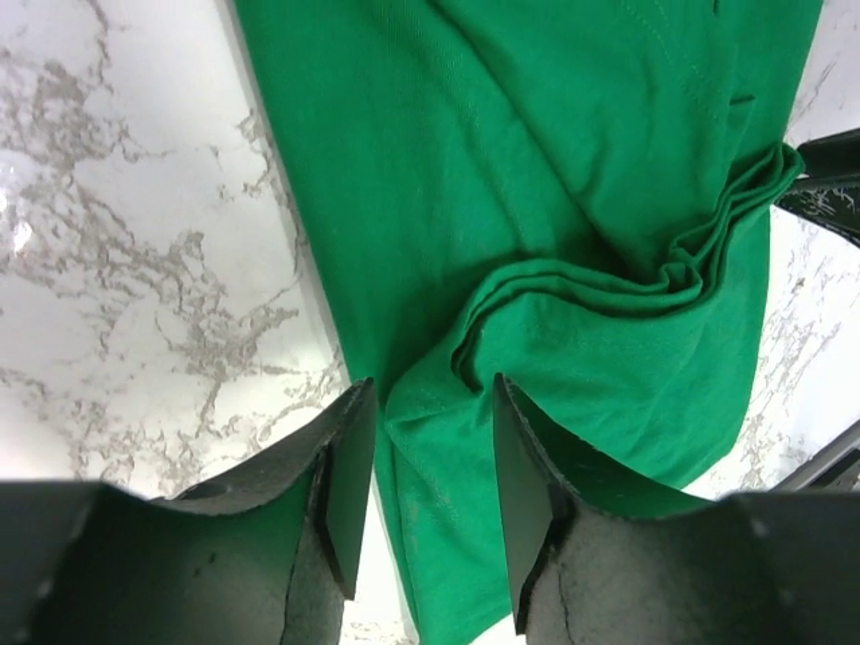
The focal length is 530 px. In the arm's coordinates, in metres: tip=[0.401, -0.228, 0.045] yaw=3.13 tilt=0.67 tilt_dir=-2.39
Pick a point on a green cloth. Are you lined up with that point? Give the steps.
Green cloth: at (535, 182)
Spot straight below the gripper: (390, 350)
Offset right in the picture ≈ 0.053 m
Offset up in the picture ≈ 0.049 m
Picture right, in the arm's axes = (cos(yaw), sin(yaw)) = (cos(3.13), sin(3.13)) = (-1.000, 0.012)
Picture up, in the arm's axes = (-sin(yaw), cos(yaw)) = (-0.012, -1.000)
Move = offset right × picture right + offset up × picture up = 0.053 × (-1.000, 0.012) + 0.049 × (-0.012, -1.000) = (-0.054, -0.048) m
Target = tip + move = (0.401, -0.228) + (-0.054, -0.048) = (0.347, -0.276) m
Distance to move = √((-0.054)² + (-0.048)²) = 0.072 m
Lined up (within 0.02 m)? 0.072 ≥ 0.02, so no
